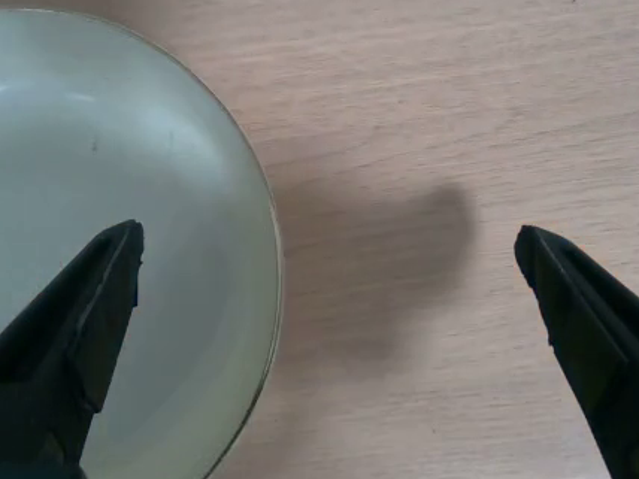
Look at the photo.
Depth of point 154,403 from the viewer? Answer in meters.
0.141m
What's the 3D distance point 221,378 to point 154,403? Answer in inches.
0.9in
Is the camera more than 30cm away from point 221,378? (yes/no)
no
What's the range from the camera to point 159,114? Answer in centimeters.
14.9cm
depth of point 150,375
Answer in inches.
5.6in
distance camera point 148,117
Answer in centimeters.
15.0cm
